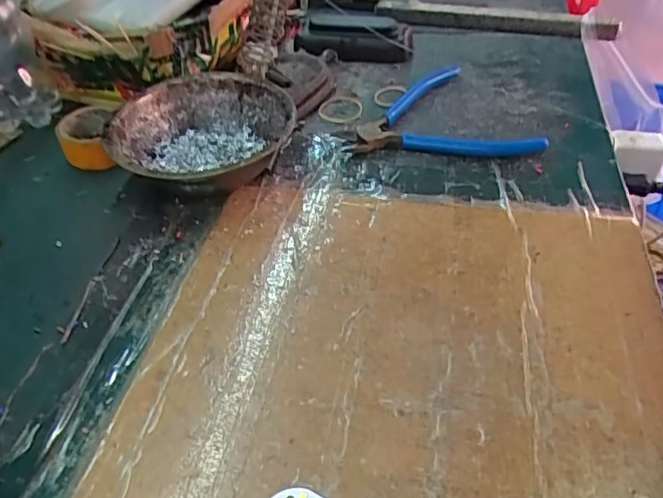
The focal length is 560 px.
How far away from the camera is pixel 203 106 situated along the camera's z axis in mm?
430

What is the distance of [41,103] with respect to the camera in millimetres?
466

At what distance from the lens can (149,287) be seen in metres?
0.323

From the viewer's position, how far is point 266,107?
0.412 meters

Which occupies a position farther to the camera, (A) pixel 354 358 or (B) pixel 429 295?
(B) pixel 429 295

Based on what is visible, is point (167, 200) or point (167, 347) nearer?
point (167, 347)

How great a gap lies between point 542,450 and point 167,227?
25.2 cm

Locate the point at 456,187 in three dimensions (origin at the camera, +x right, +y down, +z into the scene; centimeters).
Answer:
(8.5, -4.2, 37.9)

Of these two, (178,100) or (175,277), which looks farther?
(178,100)

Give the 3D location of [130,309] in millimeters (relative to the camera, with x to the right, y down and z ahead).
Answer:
(-112, 33, 310)

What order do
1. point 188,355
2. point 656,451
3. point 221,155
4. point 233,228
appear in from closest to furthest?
point 656,451
point 188,355
point 233,228
point 221,155

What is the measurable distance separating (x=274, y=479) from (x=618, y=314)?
7.59 inches

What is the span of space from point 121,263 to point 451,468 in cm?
22.3

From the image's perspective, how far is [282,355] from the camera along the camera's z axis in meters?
0.278

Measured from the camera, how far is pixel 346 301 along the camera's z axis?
0.303m

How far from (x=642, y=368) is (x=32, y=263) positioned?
34.7 centimetres

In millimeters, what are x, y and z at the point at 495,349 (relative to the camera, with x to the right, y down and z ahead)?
(81, 50, 276)

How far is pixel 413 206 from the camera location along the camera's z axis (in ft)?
1.190

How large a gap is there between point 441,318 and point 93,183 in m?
0.268

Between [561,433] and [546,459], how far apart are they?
0.60 inches

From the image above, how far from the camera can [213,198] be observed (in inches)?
14.77

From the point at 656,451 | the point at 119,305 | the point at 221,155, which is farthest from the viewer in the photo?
the point at 221,155

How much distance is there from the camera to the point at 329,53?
51.9 cm
